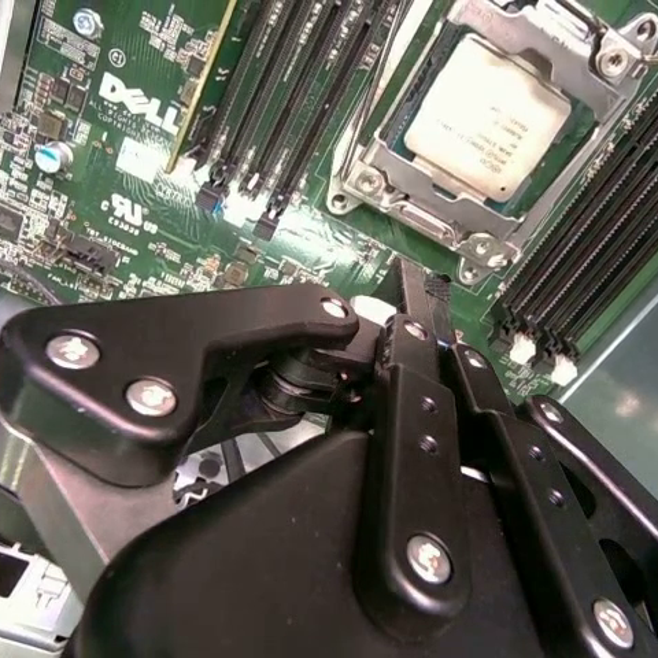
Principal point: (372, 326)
Question: in camera coordinates (x right, y down, z forward), what is the position of the chip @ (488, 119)? use cm.
Answer: 3.7, -6.5, 17.0

